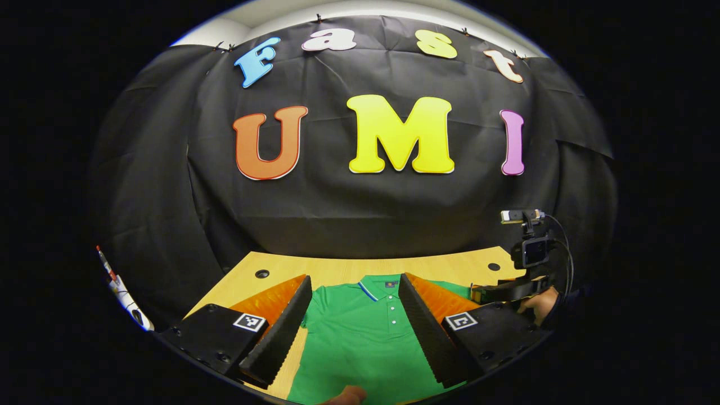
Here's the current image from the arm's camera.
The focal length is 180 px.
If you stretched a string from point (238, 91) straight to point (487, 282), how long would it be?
48.7 inches
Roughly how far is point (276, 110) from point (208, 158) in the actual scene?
13.8 inches
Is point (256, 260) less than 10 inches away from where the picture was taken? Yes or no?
no
